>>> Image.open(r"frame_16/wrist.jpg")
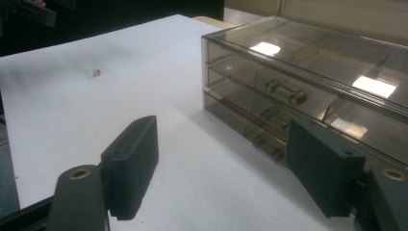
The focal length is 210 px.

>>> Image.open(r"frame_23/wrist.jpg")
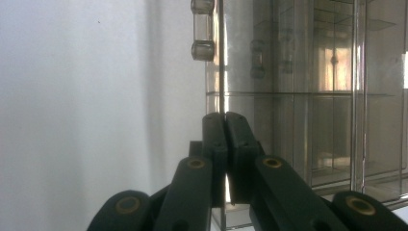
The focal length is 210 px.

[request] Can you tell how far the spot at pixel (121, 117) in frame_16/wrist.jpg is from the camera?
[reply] 30.3 centimetres
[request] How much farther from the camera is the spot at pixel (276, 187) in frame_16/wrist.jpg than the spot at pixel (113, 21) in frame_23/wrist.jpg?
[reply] 3.3 centimetres
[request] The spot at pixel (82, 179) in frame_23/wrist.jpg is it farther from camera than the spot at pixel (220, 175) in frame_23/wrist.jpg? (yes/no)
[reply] yes
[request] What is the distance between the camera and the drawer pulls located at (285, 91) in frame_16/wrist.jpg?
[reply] 19.1 centimetres
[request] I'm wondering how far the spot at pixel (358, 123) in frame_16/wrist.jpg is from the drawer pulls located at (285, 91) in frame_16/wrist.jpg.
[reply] 6.2 centimetres
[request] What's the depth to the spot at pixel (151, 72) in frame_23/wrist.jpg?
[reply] 18.6 centimetres
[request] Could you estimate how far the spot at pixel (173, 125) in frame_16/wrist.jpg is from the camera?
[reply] 28.6 centimetres
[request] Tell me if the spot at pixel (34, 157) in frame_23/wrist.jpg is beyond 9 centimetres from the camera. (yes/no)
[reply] yes
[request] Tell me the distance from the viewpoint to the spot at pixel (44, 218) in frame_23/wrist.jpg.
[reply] 16.7 centimetres
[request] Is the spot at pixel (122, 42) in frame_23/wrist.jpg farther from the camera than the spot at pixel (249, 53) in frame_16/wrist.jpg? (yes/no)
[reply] no
